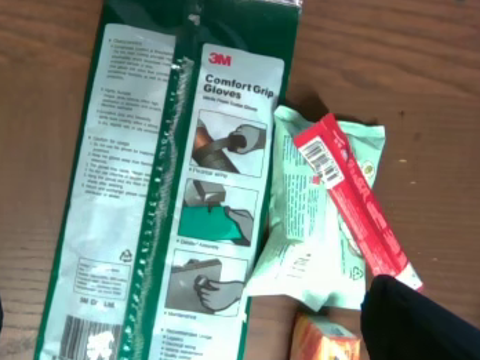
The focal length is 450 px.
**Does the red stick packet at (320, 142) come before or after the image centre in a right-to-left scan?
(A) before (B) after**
A

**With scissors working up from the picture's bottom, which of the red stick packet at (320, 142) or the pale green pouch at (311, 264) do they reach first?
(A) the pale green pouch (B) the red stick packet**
A

